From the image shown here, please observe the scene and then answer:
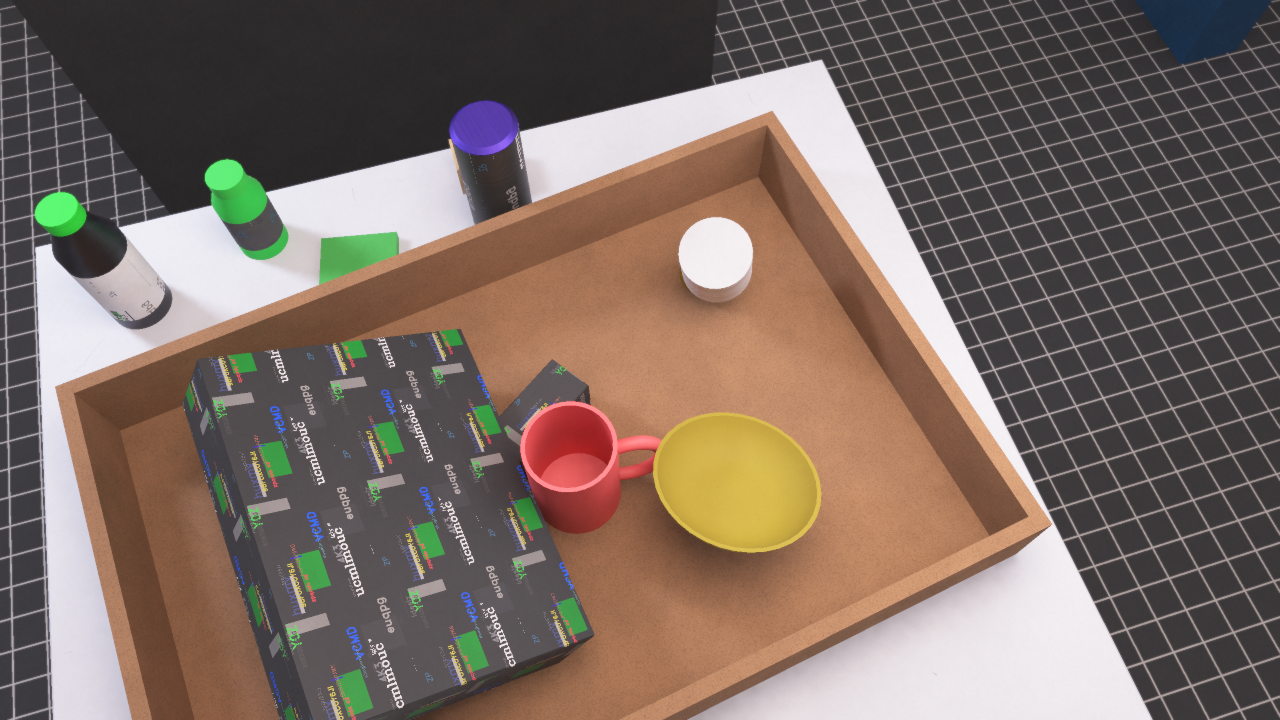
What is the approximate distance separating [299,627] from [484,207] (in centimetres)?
37.6

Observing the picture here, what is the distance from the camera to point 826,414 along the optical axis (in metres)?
0.800

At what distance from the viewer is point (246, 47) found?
113.4 centimetres

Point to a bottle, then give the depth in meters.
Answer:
[246, 210], 0.813 meters

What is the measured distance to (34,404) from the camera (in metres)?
1.495

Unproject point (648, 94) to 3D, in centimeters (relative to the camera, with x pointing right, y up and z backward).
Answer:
(1.2, 37.3, -140.6)

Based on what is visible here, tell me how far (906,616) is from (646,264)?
35.5 centimetres

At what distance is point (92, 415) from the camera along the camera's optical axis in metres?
0.752

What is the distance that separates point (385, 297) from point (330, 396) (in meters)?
0.149

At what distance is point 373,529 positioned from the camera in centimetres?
63.9

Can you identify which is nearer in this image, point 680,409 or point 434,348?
point 434,348

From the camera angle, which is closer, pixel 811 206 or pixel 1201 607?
pixel 811 206

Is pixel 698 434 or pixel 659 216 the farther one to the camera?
pixel 659 216

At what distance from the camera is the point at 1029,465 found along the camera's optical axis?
144.2 centimetres

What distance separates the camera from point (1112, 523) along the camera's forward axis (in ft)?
4.604

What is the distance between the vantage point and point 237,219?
2.677ft

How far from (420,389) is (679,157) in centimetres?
28.8

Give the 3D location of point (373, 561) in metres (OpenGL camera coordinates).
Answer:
(-0.167, -0.126, -0.627)
